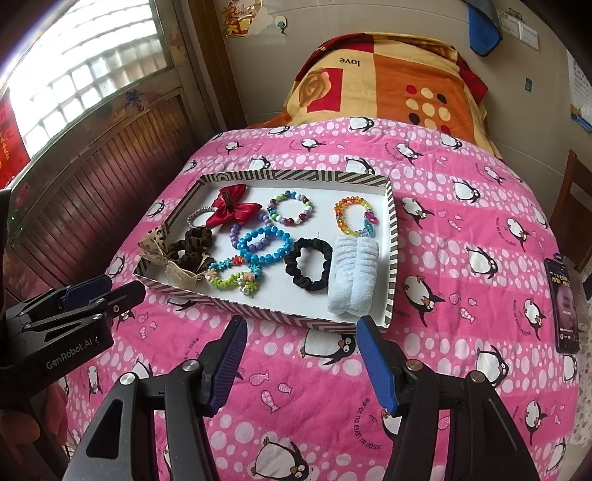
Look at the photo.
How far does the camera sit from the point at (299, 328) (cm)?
23.0cm.
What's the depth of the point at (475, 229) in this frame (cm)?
26.3cm.
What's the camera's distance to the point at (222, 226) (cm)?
33.5cm.
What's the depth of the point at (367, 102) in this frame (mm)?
409mm.
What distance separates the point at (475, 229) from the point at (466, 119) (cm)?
32.8cm.
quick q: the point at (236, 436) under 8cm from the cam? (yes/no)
No.
